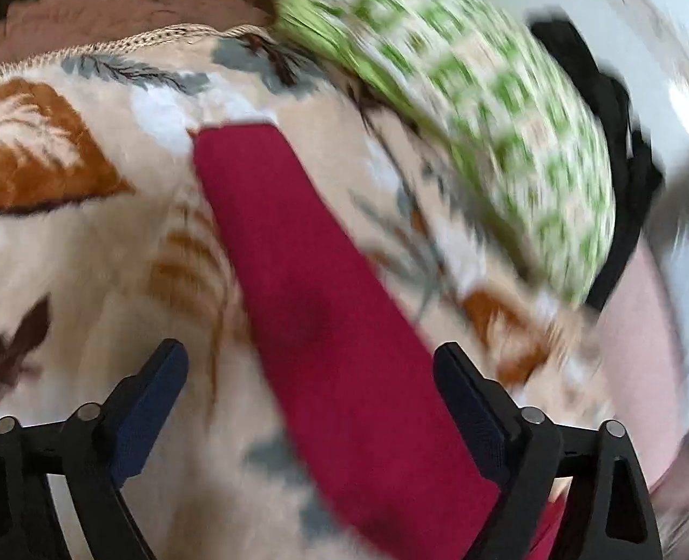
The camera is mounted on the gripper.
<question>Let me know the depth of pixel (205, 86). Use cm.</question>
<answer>I'd say 21.0 centimeters.</answer>
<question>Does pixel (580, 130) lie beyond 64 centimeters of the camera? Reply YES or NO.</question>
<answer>NO</answer>
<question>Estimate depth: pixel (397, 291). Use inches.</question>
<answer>It's about 9.8 inches away.</answer>
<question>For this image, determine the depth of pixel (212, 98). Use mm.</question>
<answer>The depth is 209 millimeters.</answer>
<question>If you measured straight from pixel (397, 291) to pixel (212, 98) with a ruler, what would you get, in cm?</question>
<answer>Roughly 20.4 centimeters.</answer>
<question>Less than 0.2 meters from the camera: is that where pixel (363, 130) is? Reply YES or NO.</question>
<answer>NO</answer>
